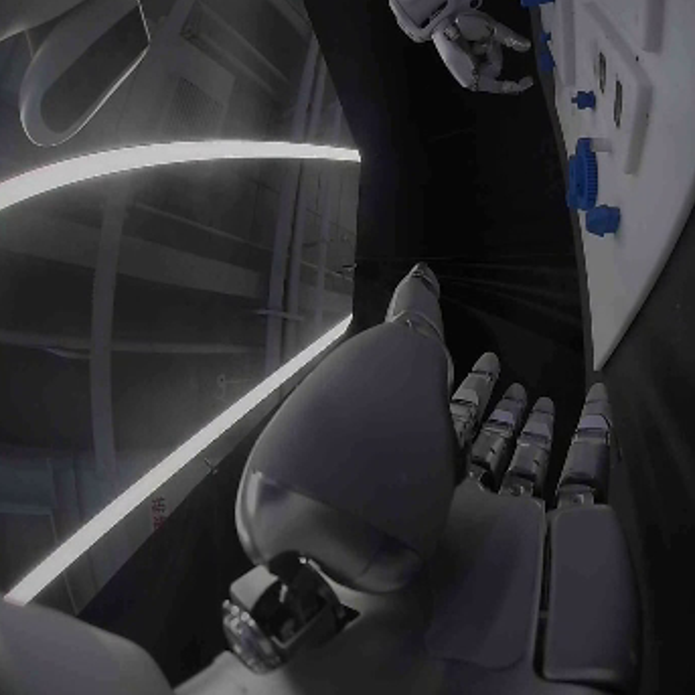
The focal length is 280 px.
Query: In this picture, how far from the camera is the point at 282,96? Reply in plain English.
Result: The point at 282,96 lies at roughly 2.59 m from the camera.
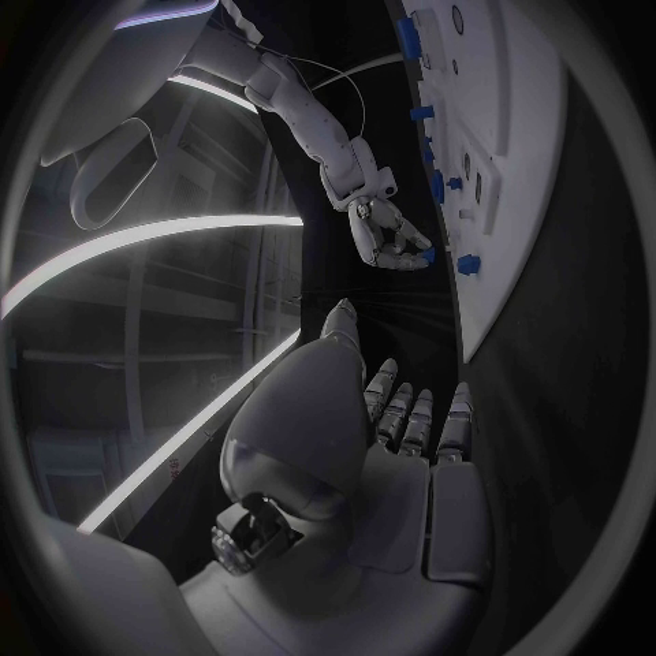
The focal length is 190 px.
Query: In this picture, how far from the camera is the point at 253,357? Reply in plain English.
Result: The point at 253,357 lies at roughly 2.29 m from the camera.
